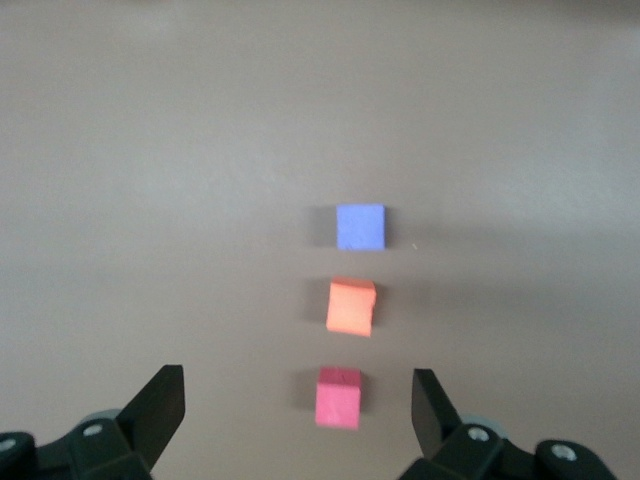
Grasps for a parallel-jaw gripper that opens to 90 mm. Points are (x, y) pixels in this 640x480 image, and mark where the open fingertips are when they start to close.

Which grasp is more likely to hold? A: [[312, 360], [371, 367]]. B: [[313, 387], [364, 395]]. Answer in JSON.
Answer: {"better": "B", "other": "misses"}

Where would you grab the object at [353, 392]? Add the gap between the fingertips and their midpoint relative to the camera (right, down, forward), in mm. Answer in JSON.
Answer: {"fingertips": [[311, 394], [366, 396]], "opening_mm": 80, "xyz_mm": [23, 223, 570]}

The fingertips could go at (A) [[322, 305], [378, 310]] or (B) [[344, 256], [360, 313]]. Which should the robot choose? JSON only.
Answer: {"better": "A", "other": "finger_hits_object"}

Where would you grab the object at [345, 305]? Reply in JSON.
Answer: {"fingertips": [[323, 299], [378, 307]]}

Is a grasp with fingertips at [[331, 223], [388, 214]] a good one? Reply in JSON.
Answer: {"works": true}

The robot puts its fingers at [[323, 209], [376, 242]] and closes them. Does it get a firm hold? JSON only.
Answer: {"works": false, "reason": "finger_hits_object"}

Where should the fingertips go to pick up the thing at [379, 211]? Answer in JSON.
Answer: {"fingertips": [[330, 226], [389, 226]]}

